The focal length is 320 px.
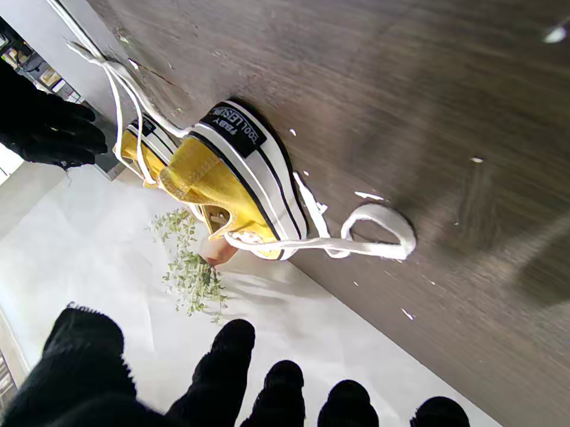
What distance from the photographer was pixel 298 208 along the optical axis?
0.258m

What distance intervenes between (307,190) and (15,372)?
73.0cm

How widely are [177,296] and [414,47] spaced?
623mm

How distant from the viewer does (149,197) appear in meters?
0.741

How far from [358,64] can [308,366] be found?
0.494 m

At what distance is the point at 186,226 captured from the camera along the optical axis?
2.277ft

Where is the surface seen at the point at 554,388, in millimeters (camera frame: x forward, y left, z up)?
(206, -173, -112)

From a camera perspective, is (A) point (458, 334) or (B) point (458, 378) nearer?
(A) point (458, 334)

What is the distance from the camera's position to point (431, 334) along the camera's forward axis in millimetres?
314

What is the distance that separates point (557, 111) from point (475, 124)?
20 mm

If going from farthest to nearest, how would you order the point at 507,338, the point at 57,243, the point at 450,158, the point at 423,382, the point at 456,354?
the point at 57,243, the point at 423,382, the point at 456,354, the point at 507,338, the point at 450,158

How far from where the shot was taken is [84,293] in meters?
0.655

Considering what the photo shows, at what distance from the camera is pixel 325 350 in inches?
20.13

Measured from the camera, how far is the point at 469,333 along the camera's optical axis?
0.775ft

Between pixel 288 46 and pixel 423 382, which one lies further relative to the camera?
pixel 423 382

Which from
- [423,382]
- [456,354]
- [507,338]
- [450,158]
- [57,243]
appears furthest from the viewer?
[57,243]

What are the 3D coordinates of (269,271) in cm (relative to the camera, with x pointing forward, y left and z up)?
(60.1, 3.0, -10.9)

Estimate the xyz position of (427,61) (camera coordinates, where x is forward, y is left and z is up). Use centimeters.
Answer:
(8.8, -3.7, 4.0)

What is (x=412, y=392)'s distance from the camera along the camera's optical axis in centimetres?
45.7

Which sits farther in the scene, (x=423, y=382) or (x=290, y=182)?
(x=423, y=382)

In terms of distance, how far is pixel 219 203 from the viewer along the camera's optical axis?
204 millimetres

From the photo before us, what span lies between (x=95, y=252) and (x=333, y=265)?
57.1 cm
